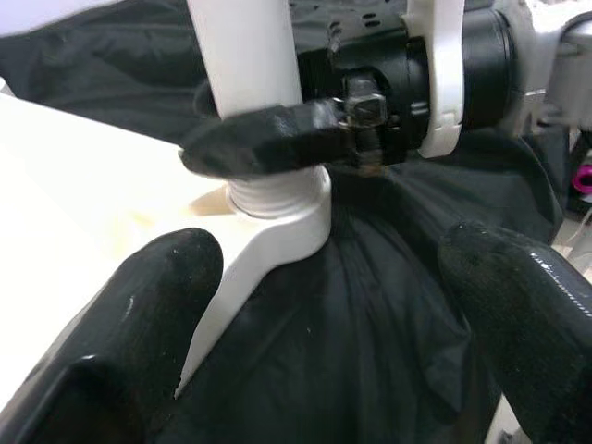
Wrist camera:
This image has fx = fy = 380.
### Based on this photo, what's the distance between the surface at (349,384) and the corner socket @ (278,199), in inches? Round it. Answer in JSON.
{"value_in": 3}

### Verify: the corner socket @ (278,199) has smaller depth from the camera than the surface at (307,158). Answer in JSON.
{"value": false}

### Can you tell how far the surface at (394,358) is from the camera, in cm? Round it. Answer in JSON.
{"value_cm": 16}

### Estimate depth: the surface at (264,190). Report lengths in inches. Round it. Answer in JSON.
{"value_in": 7}

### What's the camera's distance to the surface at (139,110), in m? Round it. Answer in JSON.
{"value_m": 0.31}

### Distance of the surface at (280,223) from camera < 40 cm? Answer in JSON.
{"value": true}

